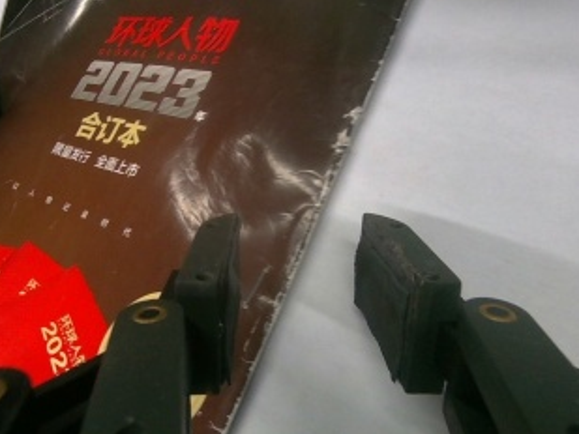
the cover at pixel (x=148, y=135) depth from viewpoint	174mm
sensor-to-point (x=531, y=290) distance	106mm
point (x=117, y=236) distance from viewpoint	158mm
farther of point (x=409, y=202) and point (x=332, y=113)	point (x=332, y=113)
depth to point (x=497, y=251)	113mm
